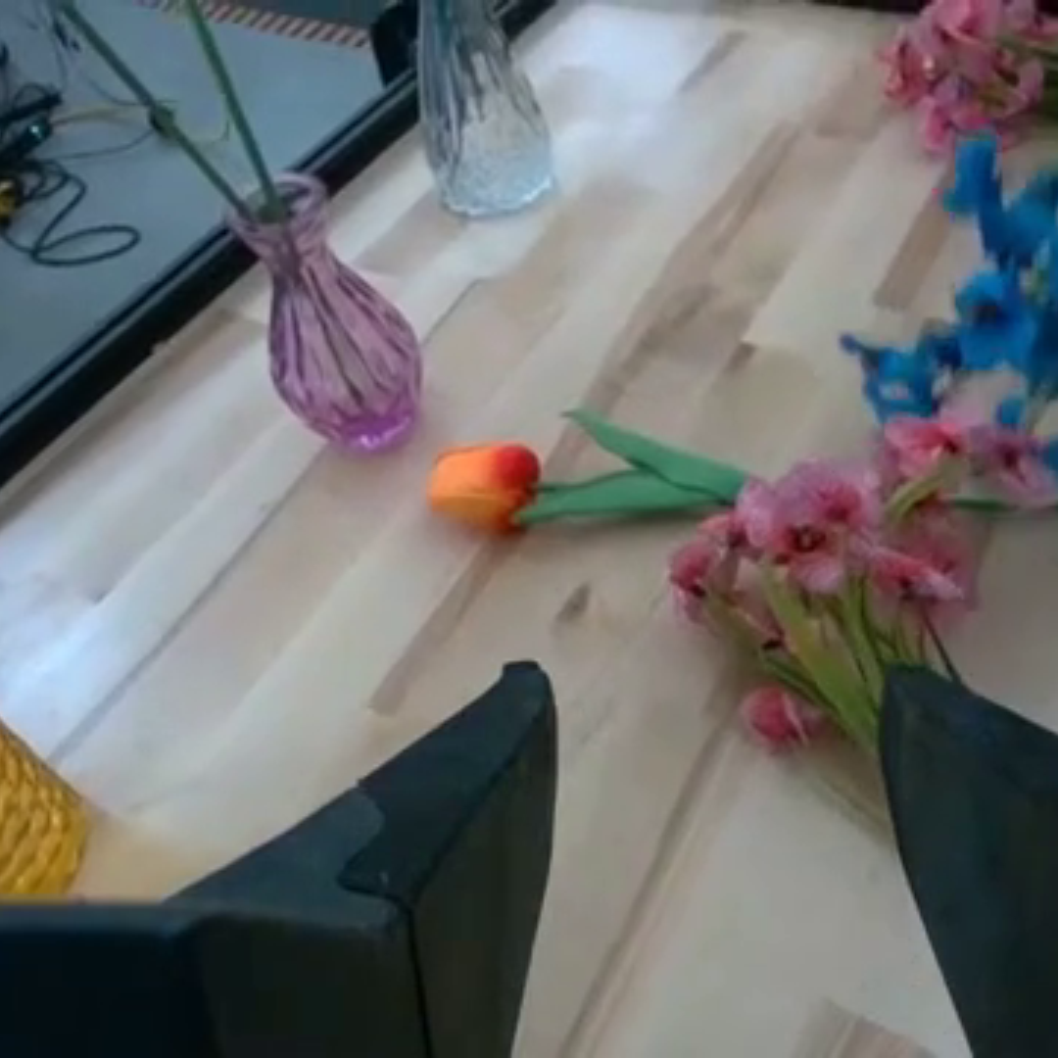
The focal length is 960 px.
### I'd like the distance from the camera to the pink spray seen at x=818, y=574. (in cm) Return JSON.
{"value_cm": 28}

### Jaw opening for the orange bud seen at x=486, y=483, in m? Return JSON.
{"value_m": 0.04}

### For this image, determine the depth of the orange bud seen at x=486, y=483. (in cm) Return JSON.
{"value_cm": 36}

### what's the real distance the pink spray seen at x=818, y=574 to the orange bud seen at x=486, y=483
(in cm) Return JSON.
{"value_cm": 14}

